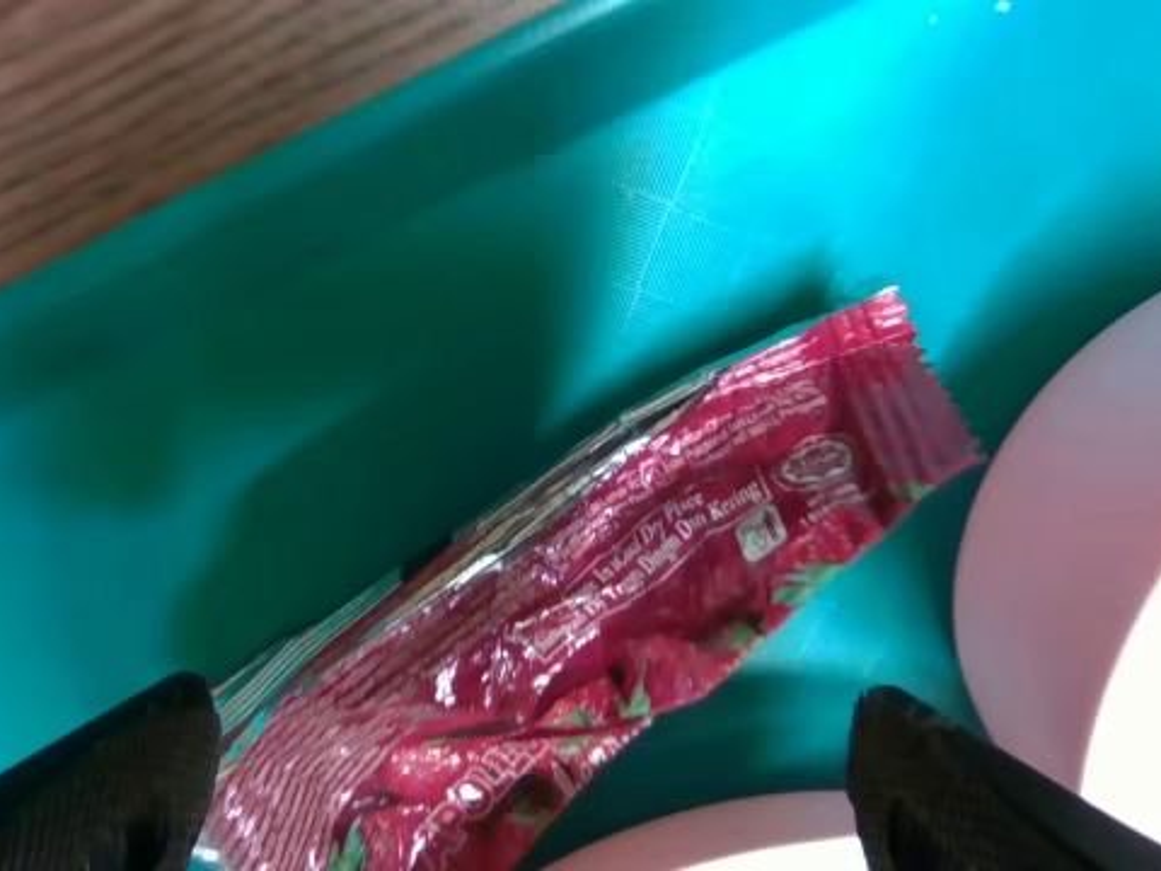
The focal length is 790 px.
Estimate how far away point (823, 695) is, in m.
0.14
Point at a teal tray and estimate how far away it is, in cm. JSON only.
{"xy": [245, 364], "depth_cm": 11.6}
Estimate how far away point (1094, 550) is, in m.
0.09
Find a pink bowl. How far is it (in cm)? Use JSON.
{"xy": [1116, 557], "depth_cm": 8.6}
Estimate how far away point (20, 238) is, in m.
0.11
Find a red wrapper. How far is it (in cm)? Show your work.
Pixel: (605, 603)
Edges: (506, 503), (651, 720)
Apparent size = √((651 - 506)² + (720 - 503)²) = 261 px
True size ≈ 3.7 cm
Distance = focal length × true size / apparent size = 790 × 3.7 / 261 = 11.2 cm
